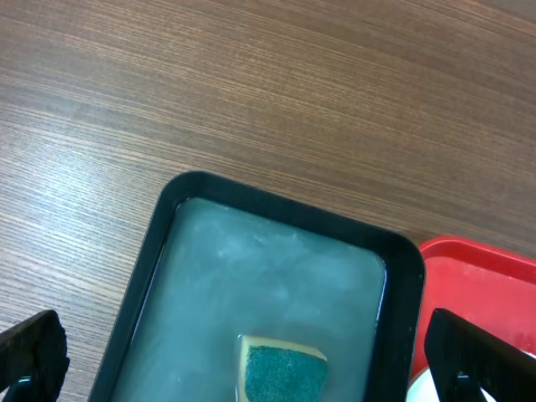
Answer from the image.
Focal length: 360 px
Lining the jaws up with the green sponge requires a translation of 0.025 meters right and 0.124 meters down.
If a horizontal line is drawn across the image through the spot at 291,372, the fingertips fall above it.
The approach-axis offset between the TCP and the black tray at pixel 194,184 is 0.163 meters.
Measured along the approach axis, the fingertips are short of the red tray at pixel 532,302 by 0.155 meters.
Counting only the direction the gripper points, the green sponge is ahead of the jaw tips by 0.090 meters.
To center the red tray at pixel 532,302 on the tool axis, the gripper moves 0.232 meters right and 0.129 meters down.
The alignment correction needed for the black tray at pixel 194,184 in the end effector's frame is 0.036 meters left and 0.029 meters down.
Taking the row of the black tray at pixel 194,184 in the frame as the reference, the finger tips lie below it.
